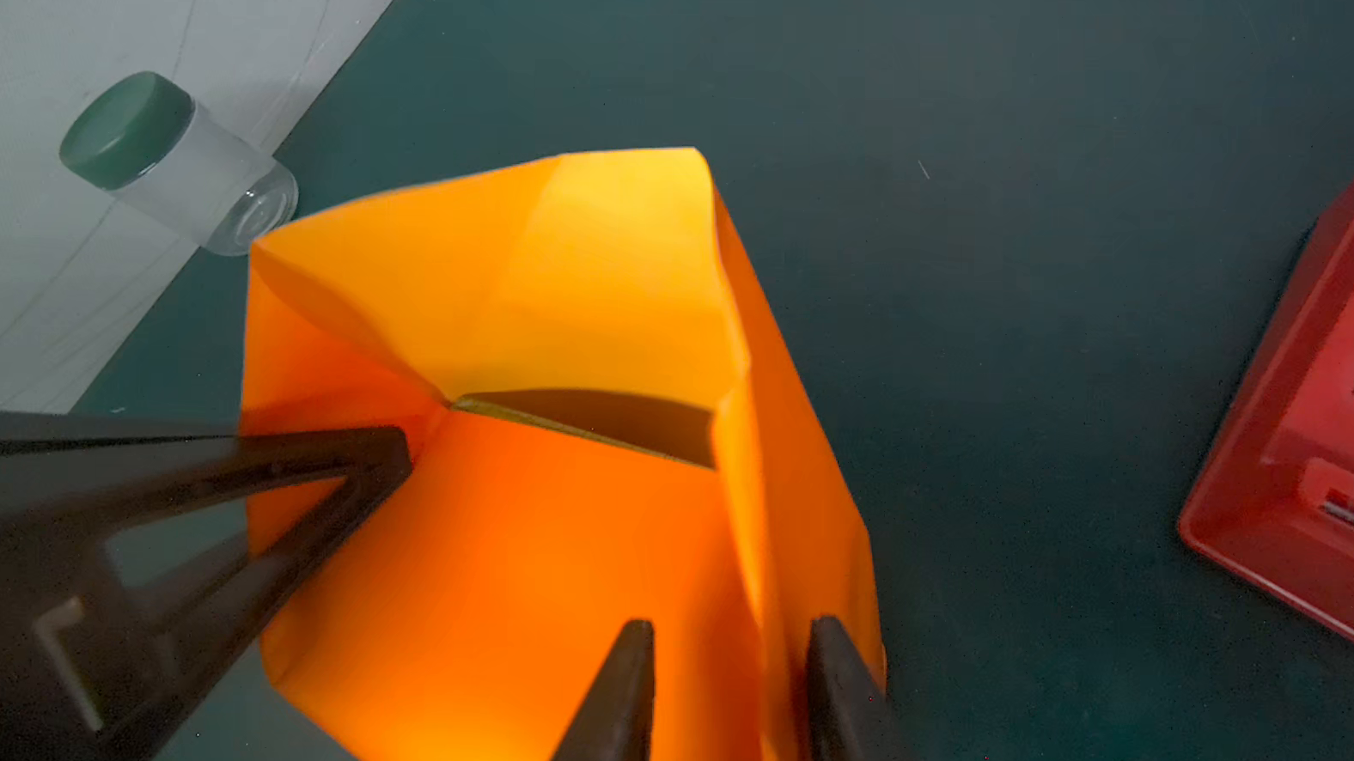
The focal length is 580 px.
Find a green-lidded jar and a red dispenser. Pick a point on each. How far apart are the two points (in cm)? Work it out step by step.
Green-lidded jar: at (169, 173), depth: about 40.0 cm
Red dispenser: at (1346, 447), depth: about 16.3 cm
Difference in the image plane: about 57.7 cm
Depth difference = 40.0 - 16.3 = 23.7 cm
Total distance = sqrt(difference in the image plane^2 + depth difference^2) = sqrt(57.7^2 + 23.7^2) = 62.4 cm
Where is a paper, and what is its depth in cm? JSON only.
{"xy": [556, 538], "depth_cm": 13.9}
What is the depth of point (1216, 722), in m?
0.188
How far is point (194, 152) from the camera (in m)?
0.408
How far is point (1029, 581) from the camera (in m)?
0.220
